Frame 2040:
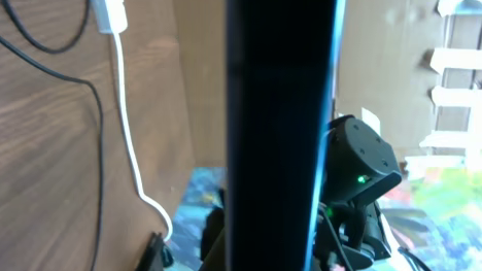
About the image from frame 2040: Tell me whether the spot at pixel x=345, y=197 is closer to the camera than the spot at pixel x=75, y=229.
Yep.

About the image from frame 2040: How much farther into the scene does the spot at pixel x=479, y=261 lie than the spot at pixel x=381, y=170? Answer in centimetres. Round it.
About 92 centimetres.

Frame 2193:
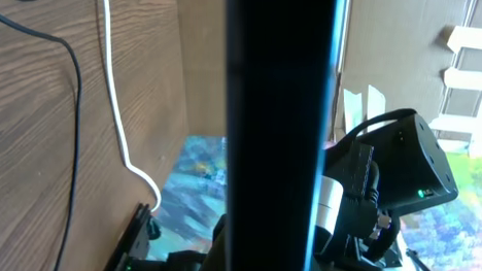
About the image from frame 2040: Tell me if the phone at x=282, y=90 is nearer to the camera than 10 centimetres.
Yep.

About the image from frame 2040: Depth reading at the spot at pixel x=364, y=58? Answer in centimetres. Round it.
About 91 centimetres.

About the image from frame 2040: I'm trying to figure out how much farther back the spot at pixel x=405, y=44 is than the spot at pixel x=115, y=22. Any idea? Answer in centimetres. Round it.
About 38 centimetres.

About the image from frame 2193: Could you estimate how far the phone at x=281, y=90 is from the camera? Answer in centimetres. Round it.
About 5 centimetres.

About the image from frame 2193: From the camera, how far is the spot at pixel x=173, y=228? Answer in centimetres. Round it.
About 126 centimetres.

